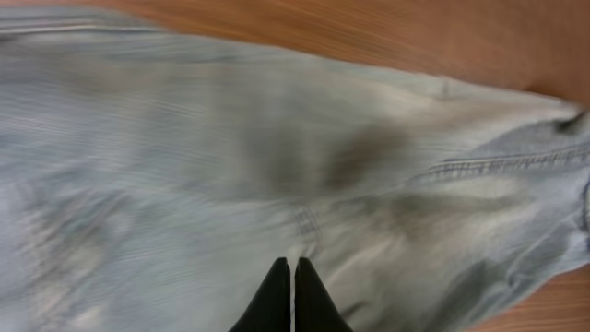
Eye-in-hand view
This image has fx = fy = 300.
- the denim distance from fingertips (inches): 3.6
